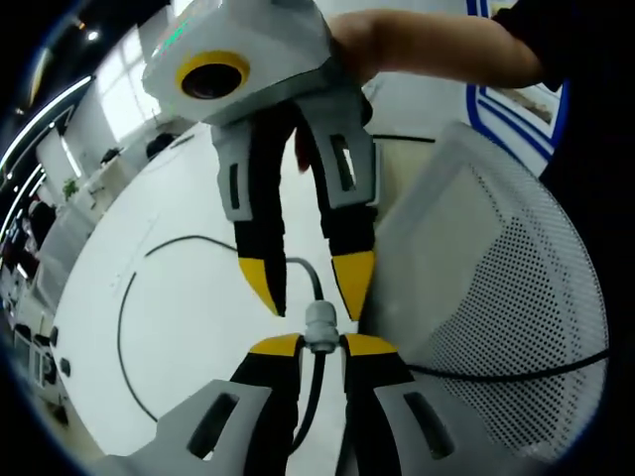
the surface at (493, 276) z-depth: 12.7 centimetres.
the surface at (168, 263) depth estimate: 36.8 centimetres.
depth reading for the surface at (240, 115): 9.2 centimetres.
the surface at (210, 276) camera range: 33.8 centimetres.
